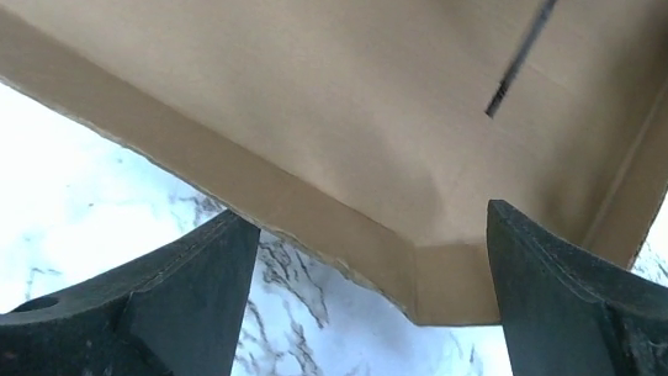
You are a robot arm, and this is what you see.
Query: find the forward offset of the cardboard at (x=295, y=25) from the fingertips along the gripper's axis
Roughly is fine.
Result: 3 inches.
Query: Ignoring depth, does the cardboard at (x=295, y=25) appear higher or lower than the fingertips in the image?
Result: Higher.
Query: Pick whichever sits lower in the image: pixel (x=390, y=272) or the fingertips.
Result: Pixel (x=390, y=272).
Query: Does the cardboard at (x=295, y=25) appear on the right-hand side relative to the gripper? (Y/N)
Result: N.
